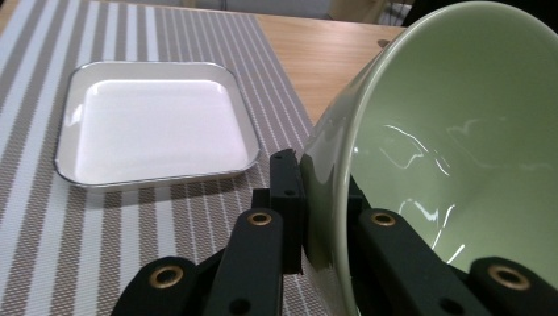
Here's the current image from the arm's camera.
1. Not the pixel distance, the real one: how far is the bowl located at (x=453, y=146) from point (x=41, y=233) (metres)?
About 0.258 m.
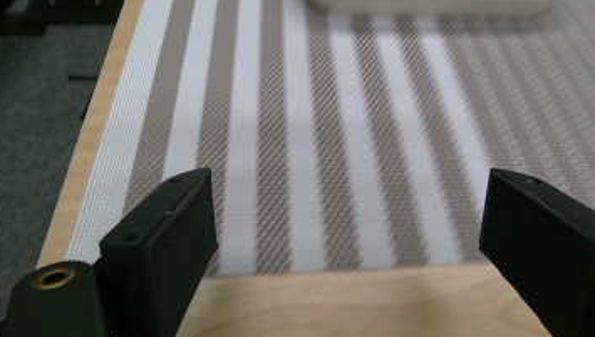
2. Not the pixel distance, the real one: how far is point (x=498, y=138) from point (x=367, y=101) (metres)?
About 0.056 m.
